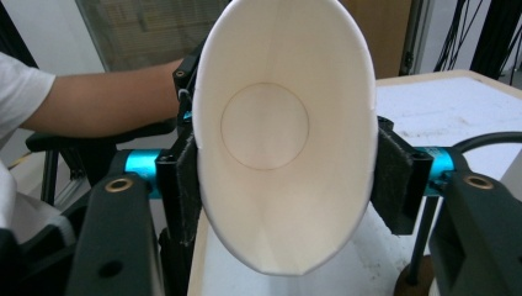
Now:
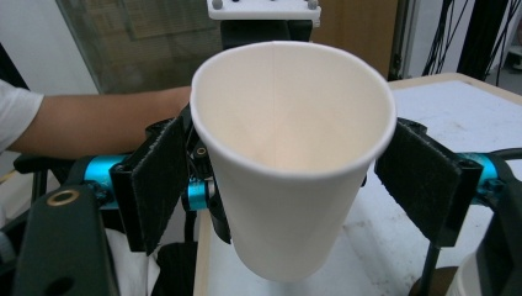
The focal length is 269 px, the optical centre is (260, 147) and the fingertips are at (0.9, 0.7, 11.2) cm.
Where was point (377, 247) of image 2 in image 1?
[372, 232]
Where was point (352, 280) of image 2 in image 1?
[345, 262]
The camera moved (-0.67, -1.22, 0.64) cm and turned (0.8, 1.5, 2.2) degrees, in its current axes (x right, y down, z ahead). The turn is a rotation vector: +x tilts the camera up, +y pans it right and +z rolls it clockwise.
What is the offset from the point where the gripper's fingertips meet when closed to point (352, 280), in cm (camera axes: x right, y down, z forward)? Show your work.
Match in image 1: (345, 262)
Lens distortion: small
With the camera's turn undone = (345, 262) rotated by (-0.8, -1.5, -2.2) degrees = (342, 262)
Parallax in y = 262 − 280 = -18 px
Pixels from centre = 262 − 147 = 115 px
Depth = (focal length × move down − pixels from centre × move ahead) / parallax = (269 × (-1.22) − 115 × 0.64) / (-18) = (-328.18 − 73.6) / (-18) = -401.78 / (-18) = 22.3 cm
Right of the camera = (x − centre x) × depth / focal length = (352 − 260) × 22.3 / 269 = 7.6 cm
Down from the camera = (y − centre y) × depth / focal length = (280 − 147) × 22.3 / 269 = 11.0 cm
From the fingertips = (right, down, depth) − fingertips = (7.6, 11.0, 22.3) − (0.9, 0.7, 11.2) = (6.7, 10.3, 11.1) cm
Would closing now pinch that exact spot? no
